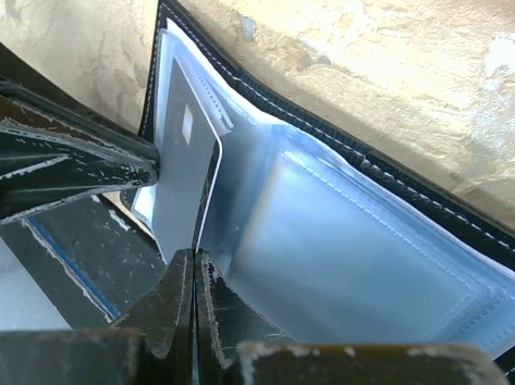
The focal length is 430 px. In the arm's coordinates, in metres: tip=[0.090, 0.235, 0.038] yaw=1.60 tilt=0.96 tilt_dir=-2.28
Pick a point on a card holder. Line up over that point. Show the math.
Card holder: pixel (477, 268)
Where the gripper would land: (232, 246)
Error right in the image ~ 0.078 m
Error up in the image ~ 0.016 m (measured parallel to the ground, though from here the point appears below the landing spot)
Image right, in the arm's axes = (cos(yaw), sin(yaw)) = (cos(1.60), sin(1.60)) = (-0.029, 1.000)
Image up, in the arm's axes = (-sin(yaw), cos(yaw)) = (-1.000, -0.029)
Move = error right * image right + error up * image up = 0.078 * (-0.029, 1.000) + 0.016 * (-1.000, -0.029) = (-0.018, 0.078) m
Goal = tip + move = (0.090, 0.235) + (-0.018, 0.078) = (0.072, 0.313) m
Distance to move = sqrt((-0.018)**2 + 0.078**2) = 0.080 m
Lined up already (within 0.02 m)? 0.080 >= 0.02, so no
